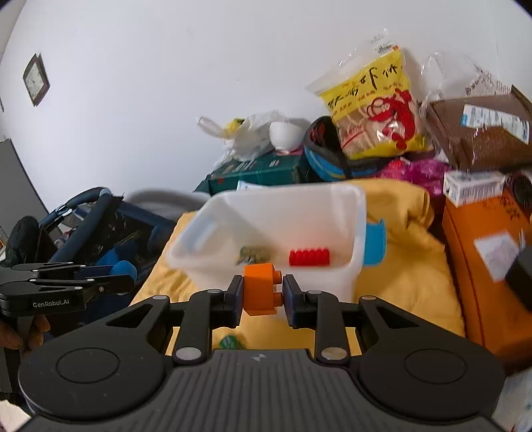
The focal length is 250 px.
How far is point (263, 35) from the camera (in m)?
0.532
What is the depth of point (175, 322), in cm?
8.7
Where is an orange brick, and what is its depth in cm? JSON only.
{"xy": [261, 292], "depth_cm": 12.6}
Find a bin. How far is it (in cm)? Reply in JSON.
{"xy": [357, 233], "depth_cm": 27.5}
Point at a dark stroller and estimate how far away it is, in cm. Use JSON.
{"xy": [93, 233], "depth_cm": 59.4}
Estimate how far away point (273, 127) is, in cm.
62.2
